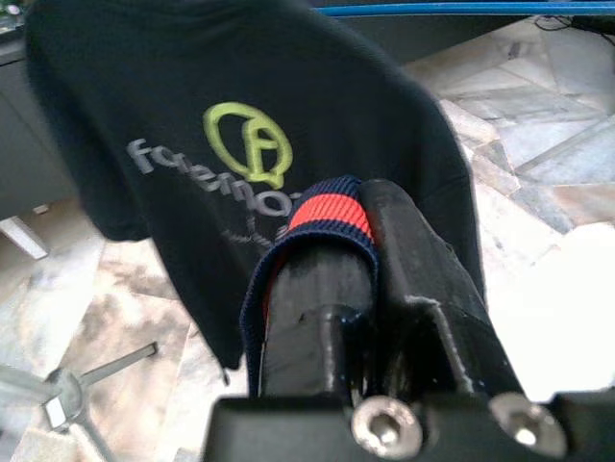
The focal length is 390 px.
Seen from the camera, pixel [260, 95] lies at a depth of 25 cm.
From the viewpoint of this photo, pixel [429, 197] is 22 cm away.
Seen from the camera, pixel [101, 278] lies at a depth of 108 cm.
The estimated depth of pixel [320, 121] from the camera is 24 cm.
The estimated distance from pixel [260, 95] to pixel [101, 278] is 102 cm.
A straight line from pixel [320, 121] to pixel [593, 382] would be 85 cm long.
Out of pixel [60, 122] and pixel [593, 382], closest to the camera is pixel [60, 122].
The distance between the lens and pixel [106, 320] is 98 cm.
